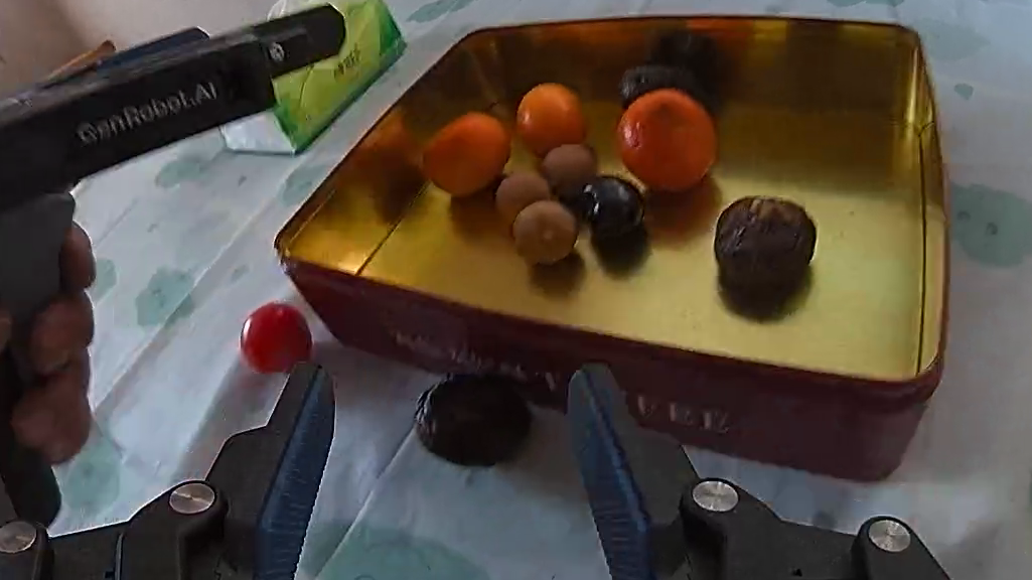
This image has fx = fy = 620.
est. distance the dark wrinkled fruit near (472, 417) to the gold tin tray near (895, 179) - 19.4 cm.
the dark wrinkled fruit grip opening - 3.7 cm.
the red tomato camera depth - 24.7 cm.
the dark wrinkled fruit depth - 18.3 cm.
